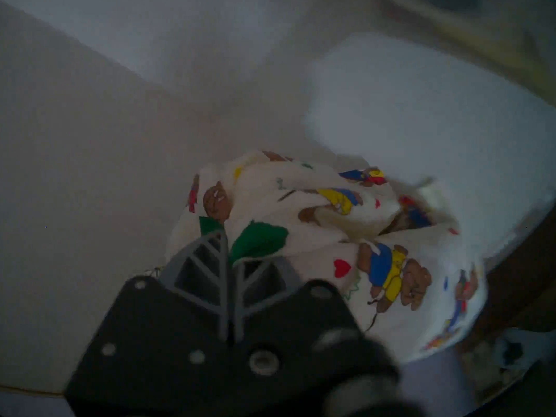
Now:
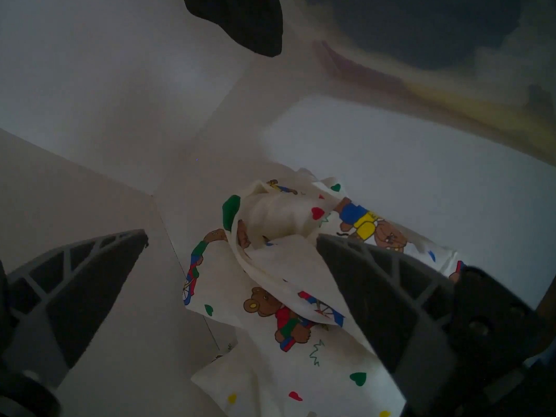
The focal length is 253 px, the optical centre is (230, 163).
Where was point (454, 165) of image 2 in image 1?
[465, 92]
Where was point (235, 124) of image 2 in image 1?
[293, 57]
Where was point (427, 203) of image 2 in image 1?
[439, 119]
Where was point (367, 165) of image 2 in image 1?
[398, 90]
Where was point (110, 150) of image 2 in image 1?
[185, 76]
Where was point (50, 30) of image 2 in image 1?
out of view
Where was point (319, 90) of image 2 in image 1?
[368, 27]
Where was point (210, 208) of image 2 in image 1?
[265, 127]
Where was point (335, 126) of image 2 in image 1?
[378, 57]
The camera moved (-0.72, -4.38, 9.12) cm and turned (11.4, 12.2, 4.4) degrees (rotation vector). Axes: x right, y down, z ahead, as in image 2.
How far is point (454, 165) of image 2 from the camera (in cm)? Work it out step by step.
Same point in image 1: (465, 92)
Lens distortion: too large to triangulate
Depth ≈ 20.1 cm
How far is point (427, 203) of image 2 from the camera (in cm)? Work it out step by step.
Same point in image 1: (439, 119)
Lens distortion: too large to triangulate
Depth ≈ 20.5 cm
